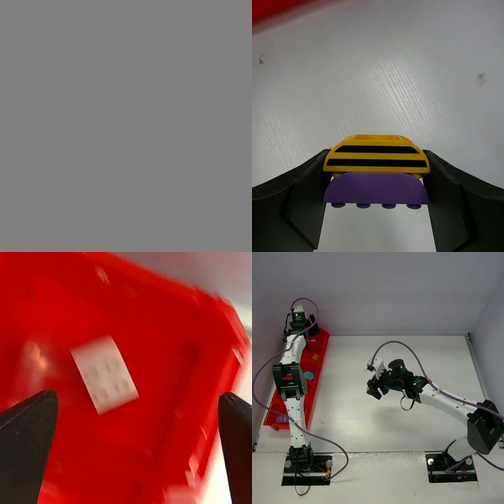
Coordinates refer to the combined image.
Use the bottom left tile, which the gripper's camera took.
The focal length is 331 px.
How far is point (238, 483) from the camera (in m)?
0.116
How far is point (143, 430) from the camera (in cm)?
25.1
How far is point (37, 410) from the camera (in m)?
0.124
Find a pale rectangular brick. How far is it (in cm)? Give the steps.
Position in the image: (104, 374)
Opposite edges: (84, 383), (125, 365)
Span in the image = sqrt((125 - 84)**2 + (383 - 365)**2) = 45 px
True span ~ 3.2 cm
Depth = focal length * true span / span in the image = 331 * 3.2 / 45 = 23.5 cm
